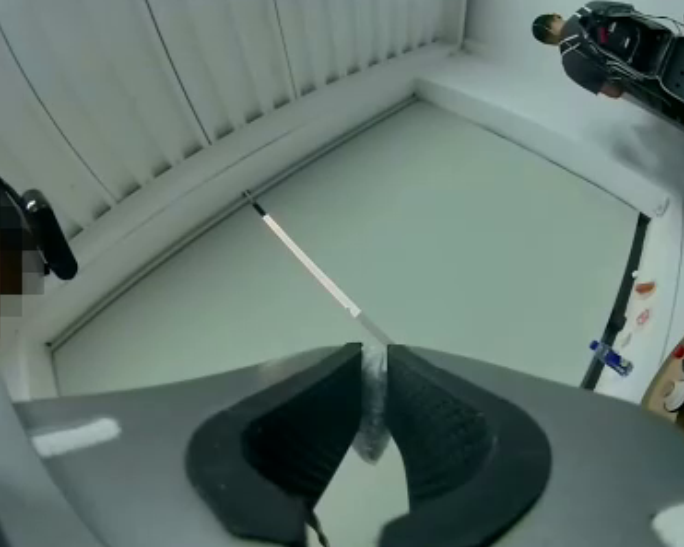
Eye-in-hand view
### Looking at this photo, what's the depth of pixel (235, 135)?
approximately 5.7 ft

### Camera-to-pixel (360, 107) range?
approximately 6.3 ft

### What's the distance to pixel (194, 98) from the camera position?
approximately 4.6 ft

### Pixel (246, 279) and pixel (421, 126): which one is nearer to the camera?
pixel (246, 279)

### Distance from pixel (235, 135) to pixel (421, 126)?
approximately 4.7 ft

